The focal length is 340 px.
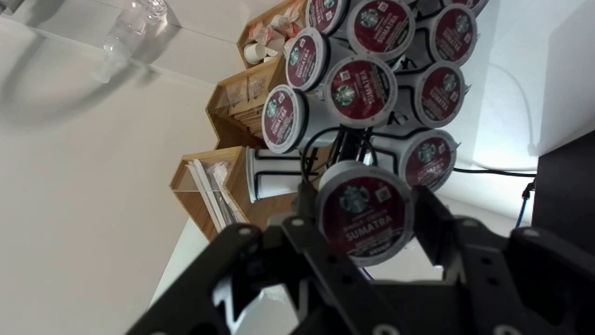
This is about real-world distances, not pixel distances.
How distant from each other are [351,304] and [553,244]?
79 mm

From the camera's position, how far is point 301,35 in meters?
0.278

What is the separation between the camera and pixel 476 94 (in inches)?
23.78

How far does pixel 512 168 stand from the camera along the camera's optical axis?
2.597ft

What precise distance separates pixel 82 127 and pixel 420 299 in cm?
68.7

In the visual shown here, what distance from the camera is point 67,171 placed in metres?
0.589

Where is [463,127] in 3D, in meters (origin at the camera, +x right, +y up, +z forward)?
(0.339, 0.085, 0.710)

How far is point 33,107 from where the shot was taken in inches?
24.37

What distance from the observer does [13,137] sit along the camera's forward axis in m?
0.597

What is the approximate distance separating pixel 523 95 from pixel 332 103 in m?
0.487

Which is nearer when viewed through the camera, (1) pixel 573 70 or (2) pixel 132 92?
(1) pixel 573 70

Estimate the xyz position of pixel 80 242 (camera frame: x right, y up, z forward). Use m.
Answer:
(-0.359, -0.121, 0.557)

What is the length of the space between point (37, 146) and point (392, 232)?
2.205 ft

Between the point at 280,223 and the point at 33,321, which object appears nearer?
the point at 280,223

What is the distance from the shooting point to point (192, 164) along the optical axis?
0.508 meters

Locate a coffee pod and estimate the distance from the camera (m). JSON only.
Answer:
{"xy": [365, 216], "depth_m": 0.153}

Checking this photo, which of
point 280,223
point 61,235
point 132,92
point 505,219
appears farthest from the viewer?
point 505,219

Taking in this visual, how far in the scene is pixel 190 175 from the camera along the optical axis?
512mm
